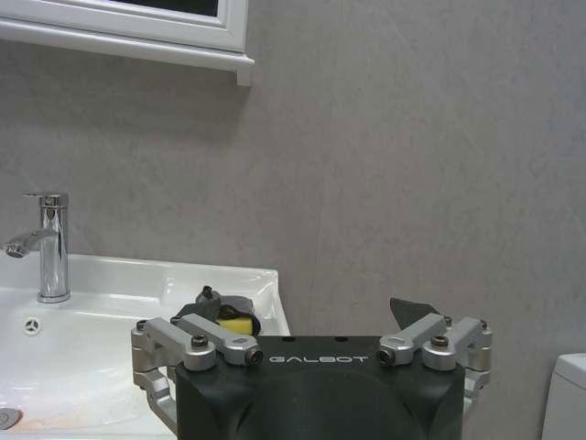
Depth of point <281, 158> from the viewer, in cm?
73.6 centimeters.

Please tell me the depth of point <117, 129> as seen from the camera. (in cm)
69.0 centimeters.

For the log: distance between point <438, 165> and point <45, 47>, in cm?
81.7 centimeters.

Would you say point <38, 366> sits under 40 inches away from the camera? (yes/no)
Yes.

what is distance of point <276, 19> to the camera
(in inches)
28.0 inches.

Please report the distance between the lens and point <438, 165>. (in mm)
780 millimeters.

